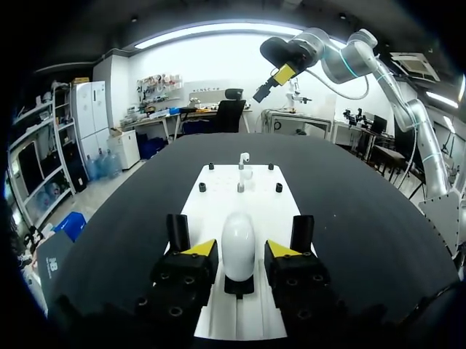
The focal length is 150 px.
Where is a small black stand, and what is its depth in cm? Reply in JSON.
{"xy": [239, 286], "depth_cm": 9.0}
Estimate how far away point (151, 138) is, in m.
2.764
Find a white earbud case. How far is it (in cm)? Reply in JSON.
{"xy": [238, 243], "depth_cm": 9.4}
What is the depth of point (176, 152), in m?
0.436
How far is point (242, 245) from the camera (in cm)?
9.4
